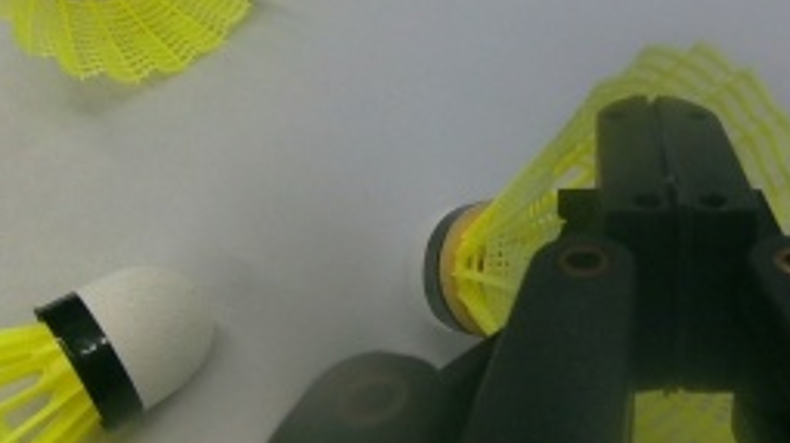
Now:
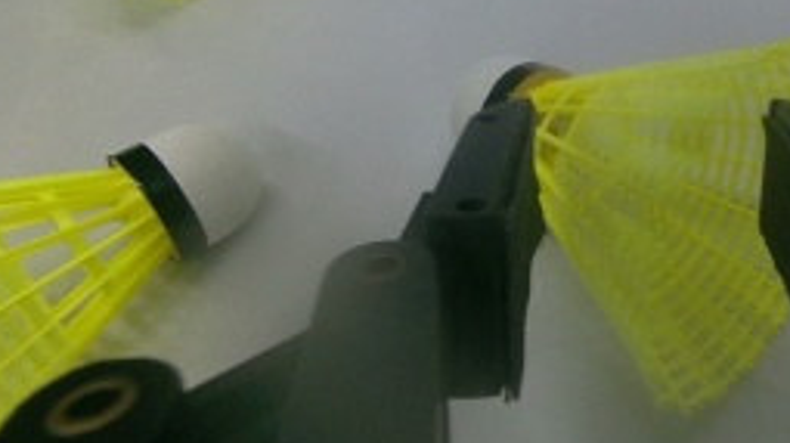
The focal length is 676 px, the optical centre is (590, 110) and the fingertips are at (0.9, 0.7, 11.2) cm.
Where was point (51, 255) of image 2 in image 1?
out of view
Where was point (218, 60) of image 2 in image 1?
[173, 164]
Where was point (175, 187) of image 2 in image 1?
[108, 351]
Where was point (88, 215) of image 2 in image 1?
[3, 396]
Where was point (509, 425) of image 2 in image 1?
out of view
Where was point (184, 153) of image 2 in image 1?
[123, 310]
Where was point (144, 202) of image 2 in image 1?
[70, 374]
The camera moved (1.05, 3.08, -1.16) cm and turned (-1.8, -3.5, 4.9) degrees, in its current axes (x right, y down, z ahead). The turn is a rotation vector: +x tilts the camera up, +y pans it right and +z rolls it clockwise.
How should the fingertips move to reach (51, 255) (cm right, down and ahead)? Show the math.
In image 1: out of view, so can't triangulate
Depth ≈ 14.2 cm
Right of the camera ≈ -11.5 cm
Down from the camera ≈ 3.1 cm
From the fingertips = (right, down, depth) − fingertips = (-11.5, 3.1, 14.2) − (0.9, 0.7, 11.2) = (-12.4, 2.4, 3.0) cm
Between the fingers? no
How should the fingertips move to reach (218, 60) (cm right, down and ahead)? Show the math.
In image 1: (173, 164)
Lens distortion: small
With the camera's turn undone = (173, 164) rotated by (1.8, 3.5, -4.9) degrees = (234, 174)
Shift in y = 174 − 60 = 114 px
Pixels from centre = 174 − 110 = 64 px
Depth = (focal length × move down − pixels from centre × move ahead) / shift = (676 × 3.08 − 64 × (-1.16)) / 114 = (2082.08 − (-74.24)) / 114 = 2156.32 / 114 = 18.9 cm
Right of the camera = (x − centre x) × depth / focal length = (218 − 590) × 18.9 / 676 = -10.4 cm
Down from the camera = (y − centre y) × depth / focal length = (60 − 110) × 18.9 / 676 = -1.4 cm
From the fingertips = (right, down, depth) − fingertips = (-10.4, -1.4, 18.9) − (0.9, 0.7, 11.2) = (-11.3, -2.1, 7.7) cm
Between the fingers? no
